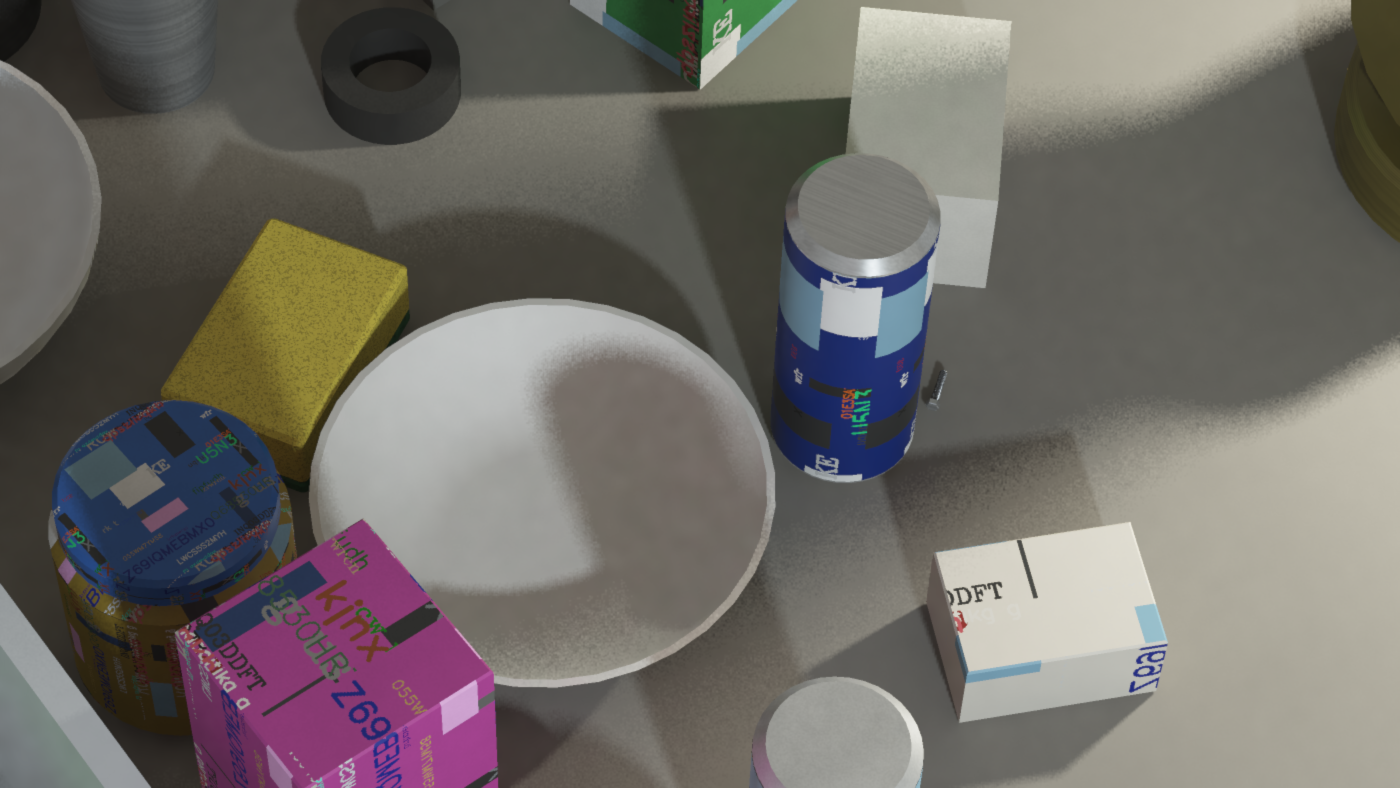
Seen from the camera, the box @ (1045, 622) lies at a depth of 4.2 feet.
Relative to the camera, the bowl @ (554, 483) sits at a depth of 4.5 feet.
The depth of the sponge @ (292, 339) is 4.4 feet.
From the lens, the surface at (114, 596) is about 4.0 feet away.
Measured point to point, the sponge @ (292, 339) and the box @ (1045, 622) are 1.0 feet apart.
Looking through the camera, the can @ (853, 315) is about 4.2 feet away.
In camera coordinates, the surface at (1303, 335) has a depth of 4.6 feet.
